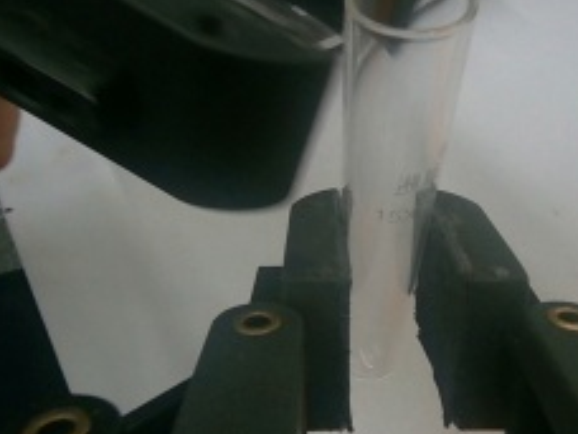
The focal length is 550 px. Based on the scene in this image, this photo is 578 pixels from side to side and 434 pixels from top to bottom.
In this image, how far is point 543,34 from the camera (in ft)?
1.03

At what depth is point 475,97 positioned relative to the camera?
0.953 feet

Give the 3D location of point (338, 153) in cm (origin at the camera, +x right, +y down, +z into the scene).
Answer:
(2.6, -3.2, 28.1)

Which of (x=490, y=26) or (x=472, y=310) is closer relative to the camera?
(x=472, y=310)

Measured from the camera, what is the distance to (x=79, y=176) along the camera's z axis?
11.82 inches

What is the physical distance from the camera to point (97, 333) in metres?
0.24

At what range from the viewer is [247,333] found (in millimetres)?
72

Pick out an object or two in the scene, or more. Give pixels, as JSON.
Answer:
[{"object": "clear glass test tube", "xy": [409, 130]}]

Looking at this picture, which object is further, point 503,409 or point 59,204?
point 59,204

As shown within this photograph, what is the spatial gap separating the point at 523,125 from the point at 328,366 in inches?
9.26

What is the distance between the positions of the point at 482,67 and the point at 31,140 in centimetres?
25.7

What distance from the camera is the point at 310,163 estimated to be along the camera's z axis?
0.28m

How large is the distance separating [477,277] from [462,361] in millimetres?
13

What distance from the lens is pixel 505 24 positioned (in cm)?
32.6

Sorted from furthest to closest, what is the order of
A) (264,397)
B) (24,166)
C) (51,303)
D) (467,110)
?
(24,166), (467,110), (51,303), (264,397)

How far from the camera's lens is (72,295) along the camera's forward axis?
0.829 ft

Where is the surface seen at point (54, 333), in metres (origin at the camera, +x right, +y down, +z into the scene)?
(-0.099, 0.050, 0.241)

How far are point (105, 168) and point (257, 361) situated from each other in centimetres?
25.5
